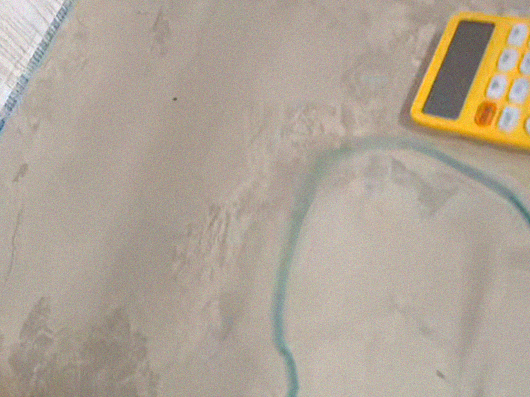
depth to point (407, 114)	381 mm
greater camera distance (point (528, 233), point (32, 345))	point (32, 345)
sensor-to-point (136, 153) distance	453 mm
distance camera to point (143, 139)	458 mm
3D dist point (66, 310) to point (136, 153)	145 mm
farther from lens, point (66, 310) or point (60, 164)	point (60, 164)
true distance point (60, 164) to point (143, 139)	98 mm
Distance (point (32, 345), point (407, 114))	337 mm
